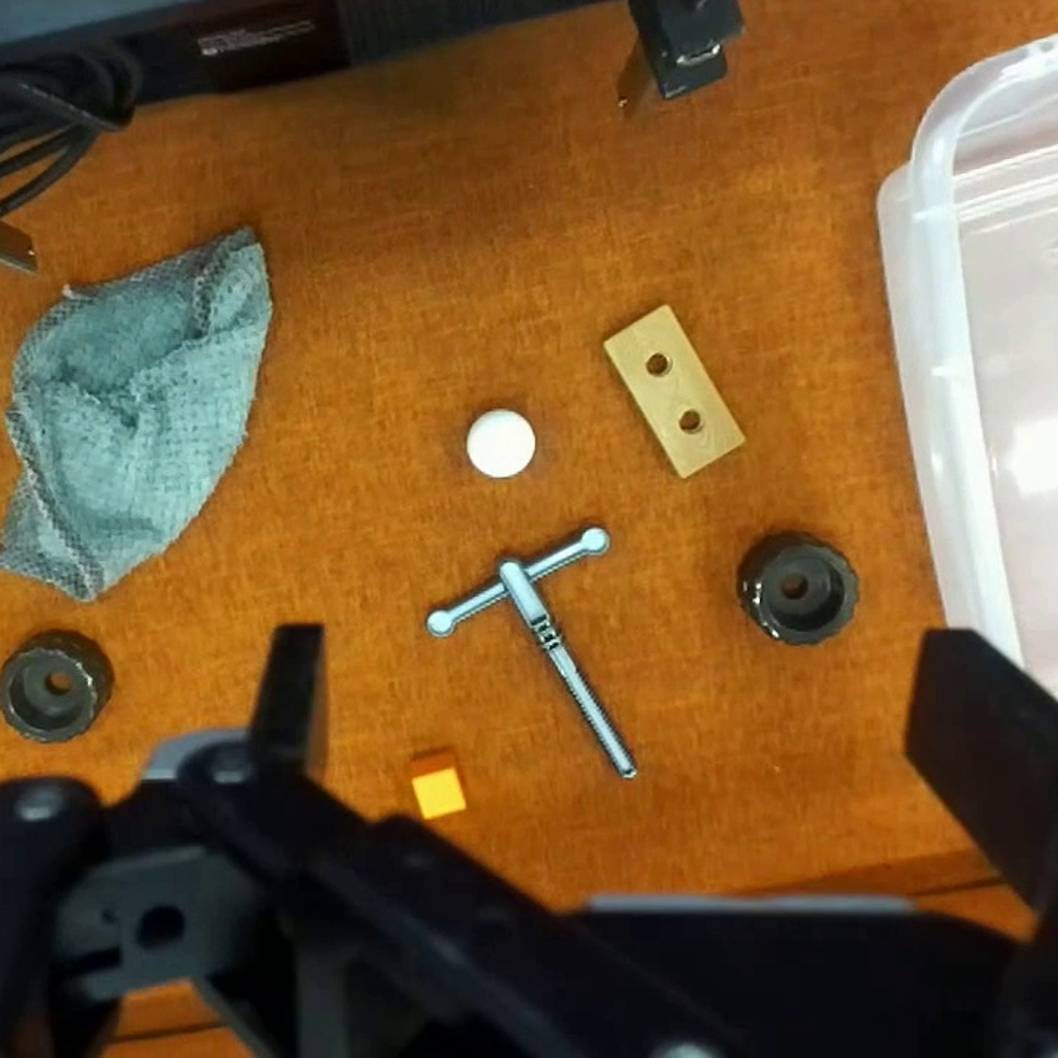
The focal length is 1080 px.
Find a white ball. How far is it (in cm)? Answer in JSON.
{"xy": [501, 441], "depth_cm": 56.2}
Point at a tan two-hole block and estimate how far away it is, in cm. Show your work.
Pixel: (675, 391)
Edges: (633, 323), (715, 462)
Span in the image = √((715 − 633)² + (462 − 323)²) = 161 px
Real span ≈ 8.5 cm
Distance = focal length × real span / span in the image = 1080 × 8.5 / 161 = 57.0 cm
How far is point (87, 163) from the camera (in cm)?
56.9
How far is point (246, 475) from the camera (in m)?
0.596
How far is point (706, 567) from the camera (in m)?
0.598
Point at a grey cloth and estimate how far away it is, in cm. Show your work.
Pixel: (138, 406)
Edges: (63, 592), (179, 255)
Span in the image = √((179 − 63)² + (592 − 255)²) = 356 px
Real span ≈ 19.5 cm
Distance = focal length × real span / span in the image = 1080 × 19.5 / 356 = 59.2 cm
